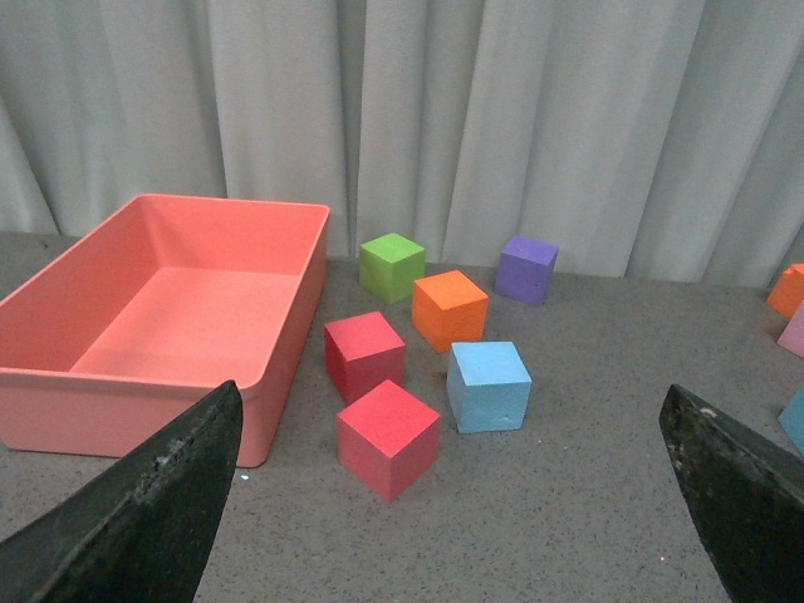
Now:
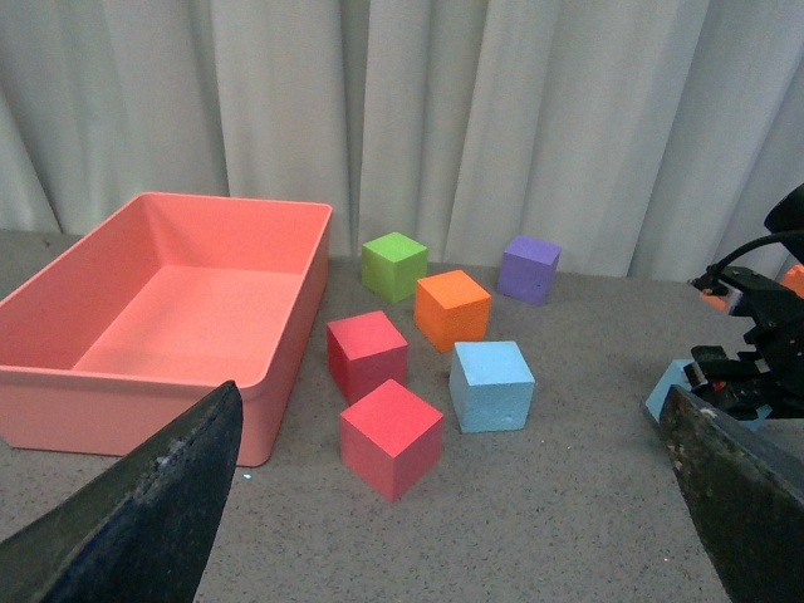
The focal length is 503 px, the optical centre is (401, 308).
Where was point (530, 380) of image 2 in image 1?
[527, 380]
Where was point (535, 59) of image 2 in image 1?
[532, 60]
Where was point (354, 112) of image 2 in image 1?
[352, 113]
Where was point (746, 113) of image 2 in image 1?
[743, 113]
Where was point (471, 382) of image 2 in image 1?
[468, 382]
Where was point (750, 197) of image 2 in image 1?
[747, 197]
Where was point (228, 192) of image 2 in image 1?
[225, 194]
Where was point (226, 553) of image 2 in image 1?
[224, 554]
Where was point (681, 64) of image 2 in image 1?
[677, 64]
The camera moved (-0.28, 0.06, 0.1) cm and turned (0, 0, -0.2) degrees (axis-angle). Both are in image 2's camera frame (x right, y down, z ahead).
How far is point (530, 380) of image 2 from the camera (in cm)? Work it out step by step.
In image 1: (527, 380)
Lens distortion: small
Without the rotation = (527, 380) rotated by (0, 0, 0.2) degrees = (527, 380)
Shift in x = 527 − 530 = -3 px, too small to triangulate
Depth by eye ≈ 43.5 cm
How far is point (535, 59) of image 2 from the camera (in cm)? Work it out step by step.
In image 1: (532, 60)
Lens distortion: small
Without the rotation = (532, 60) rotated by (0, 0, 0.2) degrees = (533, 60)
Shift in x = 533 − 535 = -2 px, too small to triangulate
Depth by eye ≈ 56.5 cm
